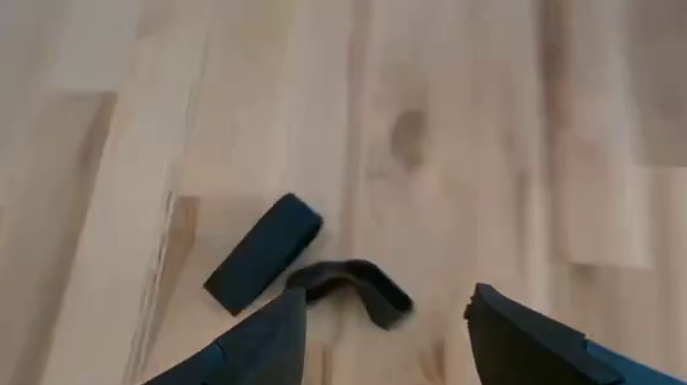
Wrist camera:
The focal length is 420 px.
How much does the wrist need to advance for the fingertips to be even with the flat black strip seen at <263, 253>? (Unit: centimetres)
6.7

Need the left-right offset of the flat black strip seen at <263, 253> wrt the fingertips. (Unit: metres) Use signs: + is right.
-0.049

